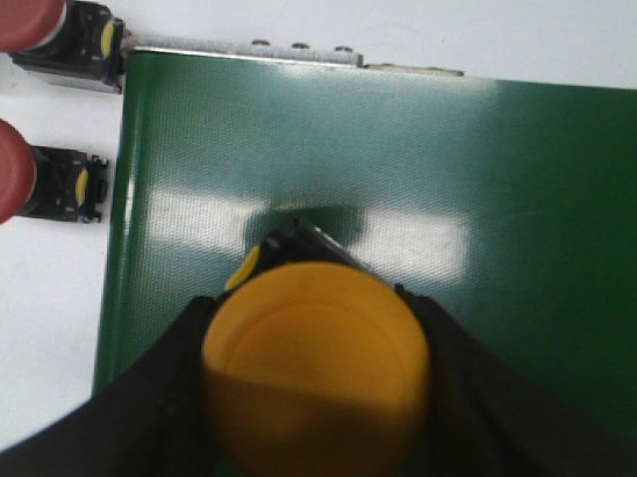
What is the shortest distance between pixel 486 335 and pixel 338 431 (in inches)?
3.92

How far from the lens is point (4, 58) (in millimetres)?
253

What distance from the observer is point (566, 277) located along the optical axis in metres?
0.18

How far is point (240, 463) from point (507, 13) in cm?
23.0

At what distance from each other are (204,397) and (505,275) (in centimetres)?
11.5

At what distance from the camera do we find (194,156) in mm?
183

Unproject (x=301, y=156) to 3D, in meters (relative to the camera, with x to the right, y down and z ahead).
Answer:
(-0.005, -0.027, 0.183)

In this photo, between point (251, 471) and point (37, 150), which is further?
point (37, 150)

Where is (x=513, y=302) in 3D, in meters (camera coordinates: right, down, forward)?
(0.061, 0.020, 0.183)

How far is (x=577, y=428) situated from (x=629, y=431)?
13.1 cm

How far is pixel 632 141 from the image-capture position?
18.2cm

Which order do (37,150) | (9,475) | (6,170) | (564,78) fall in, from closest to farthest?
(9,475)
(6,170)
(37,150)
(564,78)

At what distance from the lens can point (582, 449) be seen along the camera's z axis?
0.227ft

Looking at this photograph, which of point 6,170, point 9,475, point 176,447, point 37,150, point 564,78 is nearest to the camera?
point 9,475

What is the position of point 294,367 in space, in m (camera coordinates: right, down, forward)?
(-0.004, 0.022, 0.097)

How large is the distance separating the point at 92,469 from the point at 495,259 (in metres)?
0.15

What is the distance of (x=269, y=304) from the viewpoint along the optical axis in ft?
0.33

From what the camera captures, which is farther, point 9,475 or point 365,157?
point 365,157

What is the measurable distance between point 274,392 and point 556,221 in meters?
0.12

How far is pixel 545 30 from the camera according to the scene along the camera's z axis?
25.3cm

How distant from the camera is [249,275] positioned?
140 mm

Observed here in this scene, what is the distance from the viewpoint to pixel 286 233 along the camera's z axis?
0.14 metres

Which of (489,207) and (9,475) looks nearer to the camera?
(9,475)
